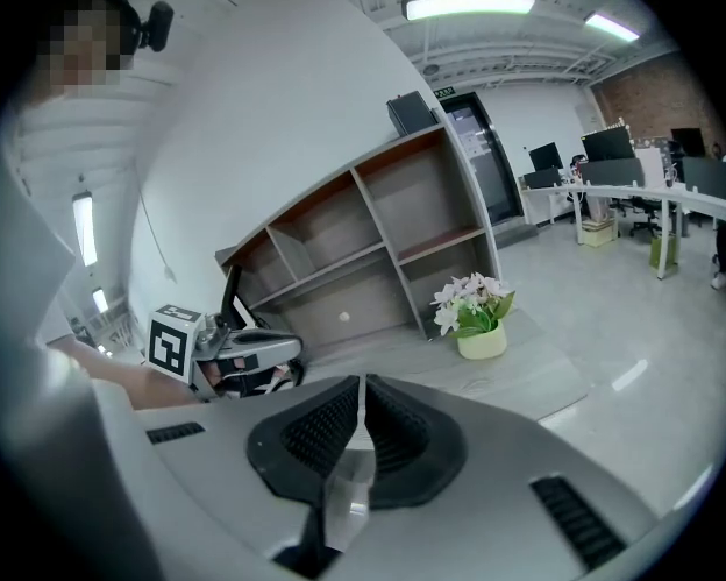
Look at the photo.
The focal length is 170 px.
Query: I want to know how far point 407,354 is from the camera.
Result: 53.1 cm
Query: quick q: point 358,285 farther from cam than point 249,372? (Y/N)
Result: Y
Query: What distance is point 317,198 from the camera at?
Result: 49.8 cm
